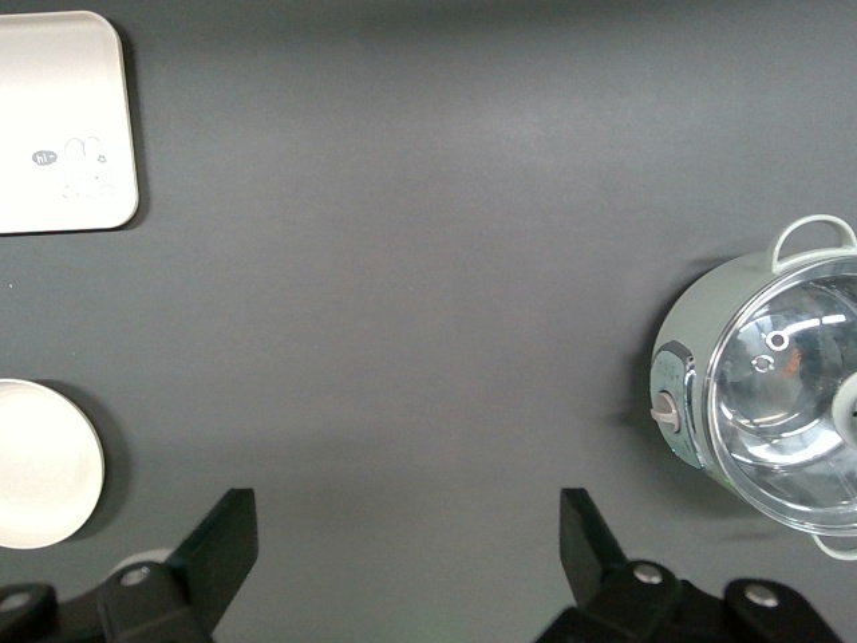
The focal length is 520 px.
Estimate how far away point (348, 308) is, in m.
0.575
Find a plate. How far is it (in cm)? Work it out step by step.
Pixel: (40, 462)
Edge pixels: (52, 389), (52, 544)
Apparent span = 544 - 389 = 155 px
Physical span ≈ 18.6 cm
Distance from the camera = focal length · physical span / apparent span = 520 · 18.6 / 155 = 62.4 cm
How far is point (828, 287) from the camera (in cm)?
45.9
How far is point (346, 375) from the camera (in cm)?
58.5
